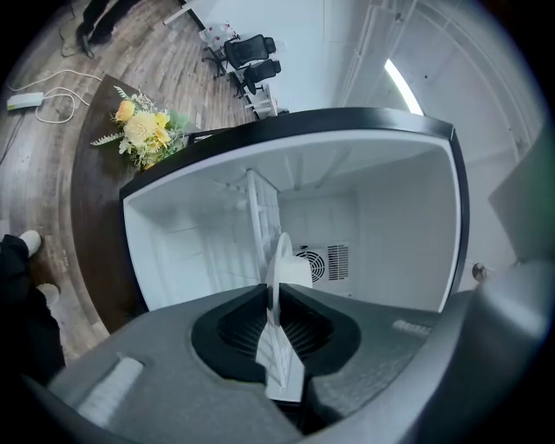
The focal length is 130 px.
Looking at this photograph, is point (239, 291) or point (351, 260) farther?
point (351, 260)

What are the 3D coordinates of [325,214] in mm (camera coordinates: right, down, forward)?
(113, -16, 288)

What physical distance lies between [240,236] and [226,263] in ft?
0.296

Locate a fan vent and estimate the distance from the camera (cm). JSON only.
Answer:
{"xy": [326, 265], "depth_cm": 29.3}

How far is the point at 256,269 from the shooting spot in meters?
0.331

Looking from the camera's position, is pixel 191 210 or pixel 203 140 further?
pixel 191 210

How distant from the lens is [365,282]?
24.8cm

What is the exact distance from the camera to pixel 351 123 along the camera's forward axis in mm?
75

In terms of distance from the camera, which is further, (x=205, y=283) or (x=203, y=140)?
(x=205, y=283)

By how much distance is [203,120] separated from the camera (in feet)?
4.481

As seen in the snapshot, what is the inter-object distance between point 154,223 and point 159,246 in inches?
1.74

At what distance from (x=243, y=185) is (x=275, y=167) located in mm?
63

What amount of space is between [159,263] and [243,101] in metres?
4.232

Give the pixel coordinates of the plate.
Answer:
(282, 259)

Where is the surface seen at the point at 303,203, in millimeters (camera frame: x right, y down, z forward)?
(65, -42, 297)

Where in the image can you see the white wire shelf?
[257,208]

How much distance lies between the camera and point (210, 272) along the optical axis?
1.052 ft

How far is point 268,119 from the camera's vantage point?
3.38 inches

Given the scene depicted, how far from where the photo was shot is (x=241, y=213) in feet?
1.060

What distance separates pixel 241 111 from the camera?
102.39 inches
